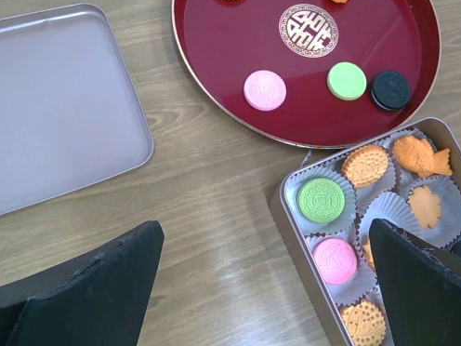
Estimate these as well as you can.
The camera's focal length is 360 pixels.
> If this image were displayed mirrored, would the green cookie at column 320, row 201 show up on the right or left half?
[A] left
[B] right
A
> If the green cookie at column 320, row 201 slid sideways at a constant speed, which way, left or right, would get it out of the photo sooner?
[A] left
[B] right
B
